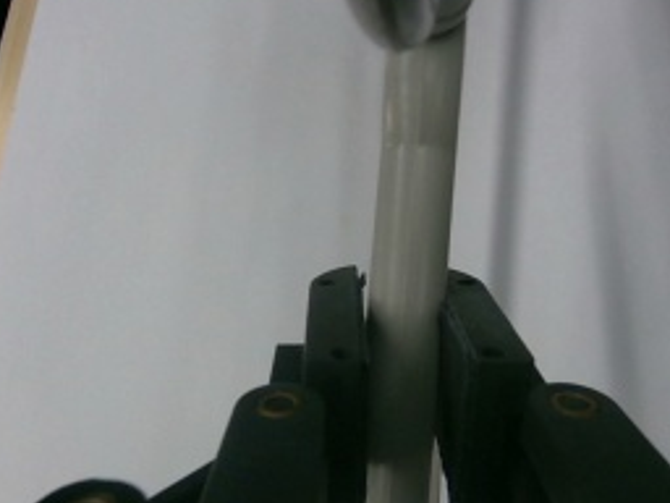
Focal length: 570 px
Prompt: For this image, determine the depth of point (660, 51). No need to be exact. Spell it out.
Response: Eight inches.

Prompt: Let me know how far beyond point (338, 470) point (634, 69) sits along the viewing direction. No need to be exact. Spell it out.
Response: Five inches.

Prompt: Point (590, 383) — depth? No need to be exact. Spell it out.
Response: Seven inches.

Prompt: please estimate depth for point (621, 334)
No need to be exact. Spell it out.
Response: Seven inches.

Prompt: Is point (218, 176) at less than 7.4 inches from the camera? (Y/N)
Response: N.

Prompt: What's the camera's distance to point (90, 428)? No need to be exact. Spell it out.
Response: Eleven inches.

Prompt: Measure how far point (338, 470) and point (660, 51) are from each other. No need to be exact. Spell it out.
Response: Eight inches.

